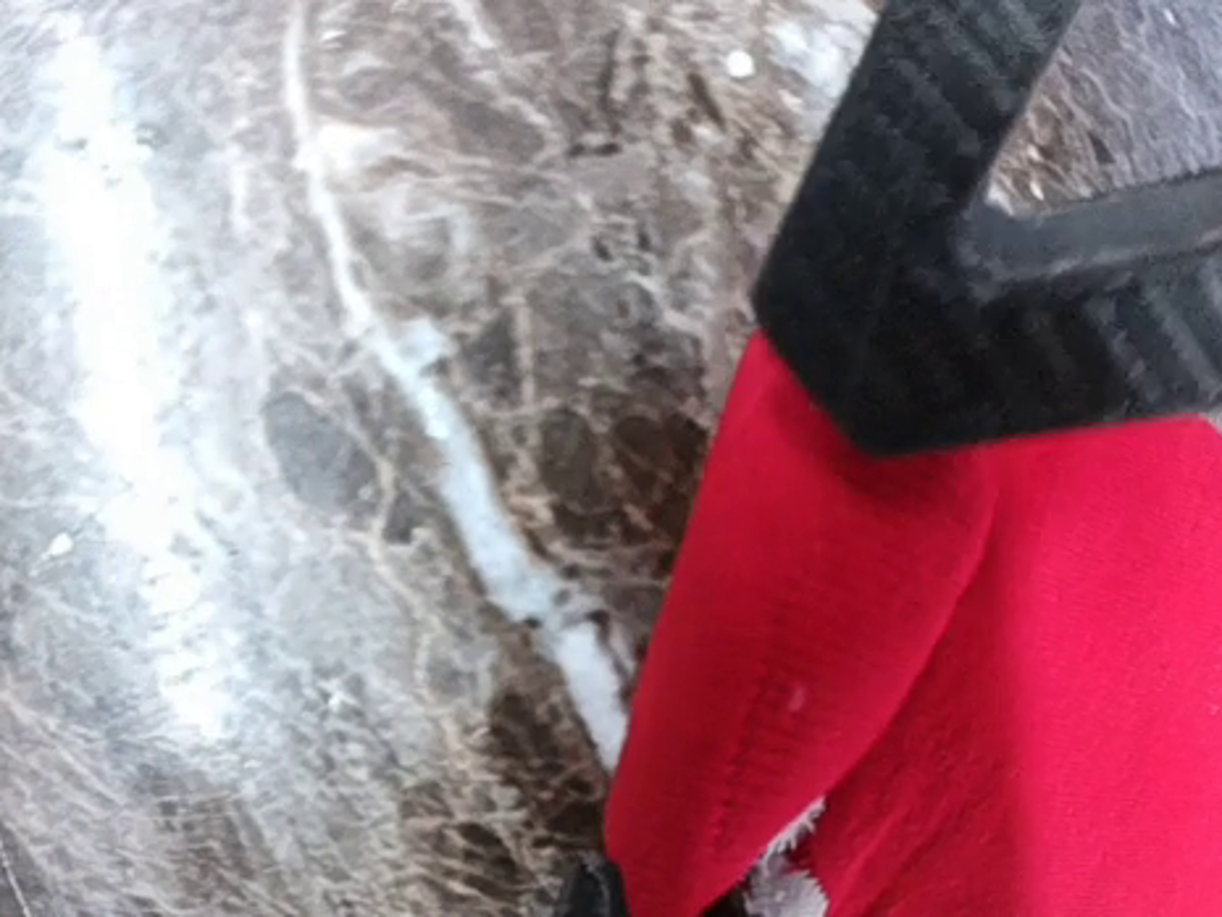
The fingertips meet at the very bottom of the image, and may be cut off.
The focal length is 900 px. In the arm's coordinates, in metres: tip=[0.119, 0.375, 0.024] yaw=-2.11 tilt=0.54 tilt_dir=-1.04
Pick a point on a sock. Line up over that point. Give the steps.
Sock: pixel (1057, 687)
Spot straight below the gripper: (612, 844)
Offset right in the picture ≈ 0.055 m
Offset up in the picture ≈ 0.014 m
Picture right, in the arm's axes = (cos(yaw), sin(yaw)) = (cos(-2.11), sin(-2.11)) = (-0.513, -0.858)
Picture up, in the arm's axes = (-sin(yaw), cos(yaw)) = (0.858, -0.513)
Move = offset right × picture right + offset up × picture up = 0.055 × (-0.513, -0.858) + 0.014 × (0.858, -0.513) = (-0.016, -0.054) m
Goal = tip + move = (0.119, 0.375) + (-0.016, -0.054) = (0.103, 0.321) m
Distance to move = √((-0.016)² + (-0.054)²) = 0.056 m
Lined up already (within 0.02 m)? 0.056 ≥ 0.02, so no
